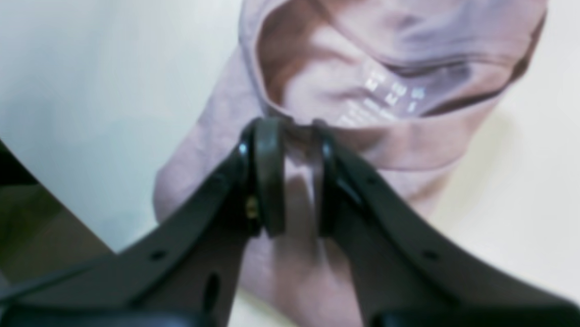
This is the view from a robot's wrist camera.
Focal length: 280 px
Input: How far from the camera would you say the point at 207,272 is?
[A] 6.9 centimetres
[B] 10.8 centimetres
Output: [A] 6.9 centimetres
Input: Find the depth of the point at 216,272.
[A] 11.9 centimetres
[B] 7.5 centimetres
Output: [B] 7.5 centimetres
Input: Is the point at 562,151 less than 30 centimetres from the camera?
[A] Yes
[B] No
Output: [A] Yes
Input: Which one is less deep in the scene, the point at 193,122 or the point at 375,278?
[A] the point at 375,278
[B] the point at 193,122
Output: [A] the point at 375,278
